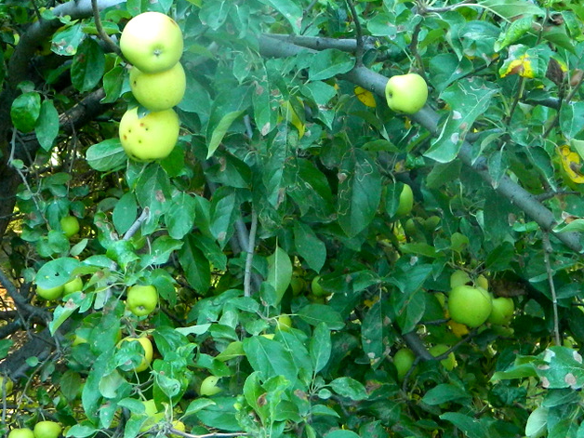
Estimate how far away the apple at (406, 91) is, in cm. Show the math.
Edges: (384, 93), (428, 93)
Actual size ≈ 6.0 cm
Size in the image = 428 - 384 = 44 px
Focal length ≈ 1760 px
Distance from the camera = focal length × actual size / size in the image = 1760 × 6.0 / 44 = 240.0 cm
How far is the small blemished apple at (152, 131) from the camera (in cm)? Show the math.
Edges: (118, 134), (178, 134)
Actual size ≈ 6.4 cm
Size in the image = 178 - 118 = 60 px
Distance from the camera = focal length × actual size / size in the image = 1760 × 6.4 / 60 = 187.7 cm
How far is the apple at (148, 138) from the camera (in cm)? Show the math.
Edges: (118, 135), (178, 135)
Actual size ≈ 6.4 cm
Size in the image = 178 - 118 = 60 px
Distance from the camera = focal length × actual size / size in the image = 1760 × 6.4 / 60 = 187.7 cm
